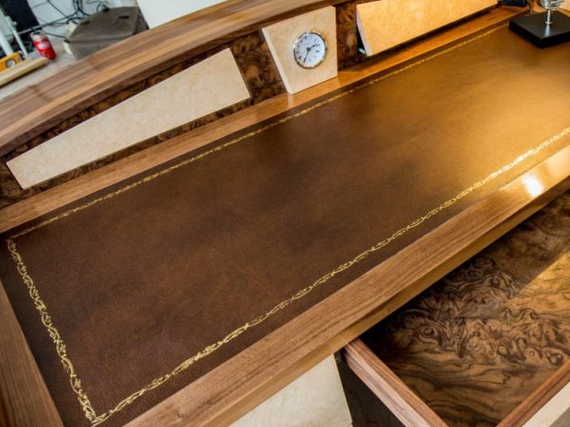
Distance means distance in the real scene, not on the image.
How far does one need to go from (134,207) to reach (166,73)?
248 mm

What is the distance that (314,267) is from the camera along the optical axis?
2.31ft

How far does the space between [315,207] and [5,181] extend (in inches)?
18.7

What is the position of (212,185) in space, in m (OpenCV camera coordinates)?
(-0.11, -0.04, 0.89)

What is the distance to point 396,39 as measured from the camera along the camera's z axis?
3.88 feet

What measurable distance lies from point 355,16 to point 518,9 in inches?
17.8

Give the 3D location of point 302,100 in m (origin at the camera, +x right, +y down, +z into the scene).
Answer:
(0.04, -0.21, 1.07)

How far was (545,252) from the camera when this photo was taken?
81 cm

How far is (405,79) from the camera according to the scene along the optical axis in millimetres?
1091

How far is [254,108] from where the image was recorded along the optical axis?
3.50 feet

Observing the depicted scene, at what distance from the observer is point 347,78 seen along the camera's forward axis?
3.66 feet

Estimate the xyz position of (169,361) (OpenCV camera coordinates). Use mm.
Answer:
(-126, 166, 625)

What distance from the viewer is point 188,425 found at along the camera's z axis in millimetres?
544

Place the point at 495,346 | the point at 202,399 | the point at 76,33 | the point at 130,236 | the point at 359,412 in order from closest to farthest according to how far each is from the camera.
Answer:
the point at 202,399
the point at 495,346
the point at 130,236
the point at 359,412
the point at 76,33

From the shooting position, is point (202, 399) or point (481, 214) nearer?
point (202, 399)

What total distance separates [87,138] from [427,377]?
2.13 feet

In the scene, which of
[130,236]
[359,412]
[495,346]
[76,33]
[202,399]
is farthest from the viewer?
[76,33]

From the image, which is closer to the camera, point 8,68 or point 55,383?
point 55,383

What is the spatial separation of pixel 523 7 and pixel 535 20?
0.13m

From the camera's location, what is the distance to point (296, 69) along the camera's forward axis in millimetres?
1082

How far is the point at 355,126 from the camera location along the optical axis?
980mm

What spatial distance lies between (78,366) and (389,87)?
0.74m
